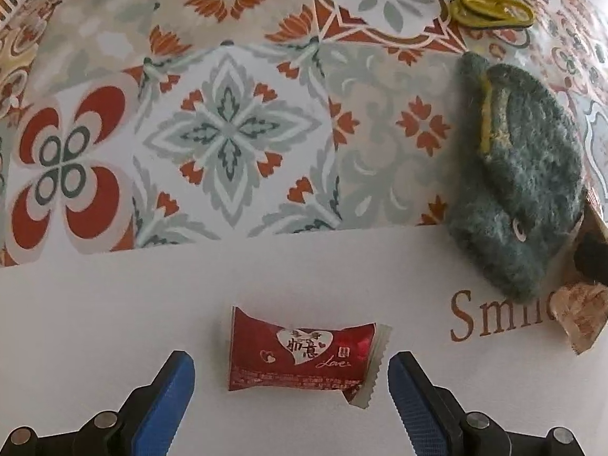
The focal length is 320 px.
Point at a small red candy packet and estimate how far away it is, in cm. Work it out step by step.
Position in the image: (269, 355)
Endpoints: (230, 349), (379, 366)
Size in the image = √((379 - 230)² + (366 - 349)²) = 150 px
Real size ≈ 5.9 cm
Distance from the camera = focal length · real size / size in the image = 320 · 5.9 / 150 = 12.6 cm
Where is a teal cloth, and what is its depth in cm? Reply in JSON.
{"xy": [529, 177], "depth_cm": 10.8}
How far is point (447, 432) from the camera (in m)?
0.07
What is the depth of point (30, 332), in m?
0.13
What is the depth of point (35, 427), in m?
0.13
